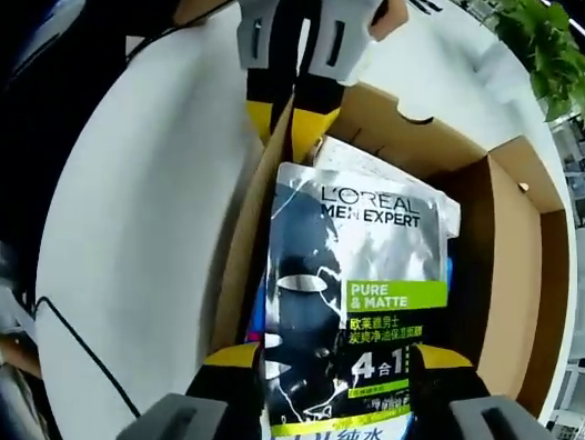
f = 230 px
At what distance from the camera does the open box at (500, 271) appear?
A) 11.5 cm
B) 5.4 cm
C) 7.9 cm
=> A
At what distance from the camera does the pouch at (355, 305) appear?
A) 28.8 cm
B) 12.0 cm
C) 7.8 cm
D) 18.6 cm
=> B
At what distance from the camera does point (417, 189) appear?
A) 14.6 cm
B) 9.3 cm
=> A
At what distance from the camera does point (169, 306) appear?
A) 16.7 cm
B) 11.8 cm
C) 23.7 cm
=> A
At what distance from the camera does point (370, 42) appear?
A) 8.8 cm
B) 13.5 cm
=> A
